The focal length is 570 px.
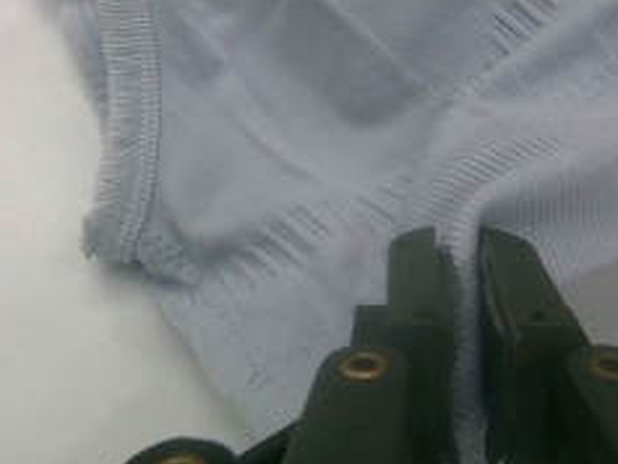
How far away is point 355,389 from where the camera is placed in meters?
0.067

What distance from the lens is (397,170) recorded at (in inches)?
6.46

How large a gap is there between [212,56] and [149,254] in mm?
69

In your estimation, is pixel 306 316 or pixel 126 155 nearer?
pixel 306 316

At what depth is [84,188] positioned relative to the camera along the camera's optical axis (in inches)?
7.86

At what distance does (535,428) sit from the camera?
73 millimetres

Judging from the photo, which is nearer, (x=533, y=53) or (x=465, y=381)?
(x=465, y=381)

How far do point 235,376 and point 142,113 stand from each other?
0.085 metres

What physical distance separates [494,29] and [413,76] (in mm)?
29

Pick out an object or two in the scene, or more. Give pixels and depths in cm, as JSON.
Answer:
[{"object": "ribbed fabric", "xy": [397, 126], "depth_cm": 17.3}]

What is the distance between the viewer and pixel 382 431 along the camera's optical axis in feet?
0.197

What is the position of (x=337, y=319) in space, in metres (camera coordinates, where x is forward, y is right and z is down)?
(0.135, 0.007, 0.021)

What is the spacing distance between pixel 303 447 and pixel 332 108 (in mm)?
136

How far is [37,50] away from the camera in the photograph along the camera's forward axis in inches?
9.64

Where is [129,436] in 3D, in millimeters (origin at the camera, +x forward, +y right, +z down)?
(148, -44, 51)

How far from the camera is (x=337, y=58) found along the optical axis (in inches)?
7.09

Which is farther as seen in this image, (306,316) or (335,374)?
(306,316)

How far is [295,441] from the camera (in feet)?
0.197
